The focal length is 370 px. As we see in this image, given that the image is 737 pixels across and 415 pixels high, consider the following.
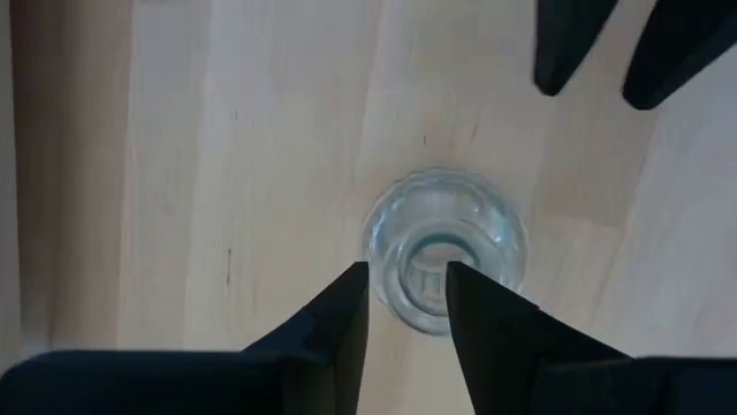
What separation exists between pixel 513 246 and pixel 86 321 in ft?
0.89

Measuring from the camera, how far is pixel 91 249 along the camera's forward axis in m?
0.23

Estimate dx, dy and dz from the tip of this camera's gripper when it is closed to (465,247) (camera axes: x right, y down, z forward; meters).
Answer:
(0.038, -0.001, 0.082)

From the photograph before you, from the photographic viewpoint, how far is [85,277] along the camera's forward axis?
9.35 inches

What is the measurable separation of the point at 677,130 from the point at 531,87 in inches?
2.76

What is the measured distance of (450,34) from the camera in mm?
180

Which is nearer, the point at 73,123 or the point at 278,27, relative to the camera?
the point at 278,27

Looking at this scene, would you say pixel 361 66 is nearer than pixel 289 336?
No

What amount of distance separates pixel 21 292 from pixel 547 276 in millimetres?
331

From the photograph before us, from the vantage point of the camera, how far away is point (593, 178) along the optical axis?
0.596 ft

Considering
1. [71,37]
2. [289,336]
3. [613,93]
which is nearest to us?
[289,336]

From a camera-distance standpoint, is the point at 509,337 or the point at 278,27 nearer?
the point at 509,337

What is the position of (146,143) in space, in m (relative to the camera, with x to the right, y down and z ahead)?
(-0.131, -0.039, 0.215)

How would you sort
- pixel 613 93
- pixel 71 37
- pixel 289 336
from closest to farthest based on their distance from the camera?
pixel 289 336 → pixel 613 93 → pixel 71 37

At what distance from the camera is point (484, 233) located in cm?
19.2

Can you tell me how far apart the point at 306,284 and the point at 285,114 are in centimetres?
9.5

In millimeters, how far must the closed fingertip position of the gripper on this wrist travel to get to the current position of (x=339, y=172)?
103

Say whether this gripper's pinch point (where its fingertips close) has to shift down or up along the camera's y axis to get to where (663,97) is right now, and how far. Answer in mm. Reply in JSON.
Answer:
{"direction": "up", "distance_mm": 50}

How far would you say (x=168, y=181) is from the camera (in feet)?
0.71

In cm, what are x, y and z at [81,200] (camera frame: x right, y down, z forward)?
(-18.0, -0.7, 22.8)

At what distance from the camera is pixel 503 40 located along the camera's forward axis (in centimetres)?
17.7

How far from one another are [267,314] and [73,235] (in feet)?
0.45

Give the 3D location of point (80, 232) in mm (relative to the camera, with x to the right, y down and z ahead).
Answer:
(-184, 13, 232)

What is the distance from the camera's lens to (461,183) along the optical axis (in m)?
0.19

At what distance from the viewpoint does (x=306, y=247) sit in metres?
0.21

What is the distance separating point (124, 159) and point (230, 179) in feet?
0.22

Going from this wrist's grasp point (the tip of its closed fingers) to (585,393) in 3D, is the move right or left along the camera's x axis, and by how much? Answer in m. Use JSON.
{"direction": "right", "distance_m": 0.017}
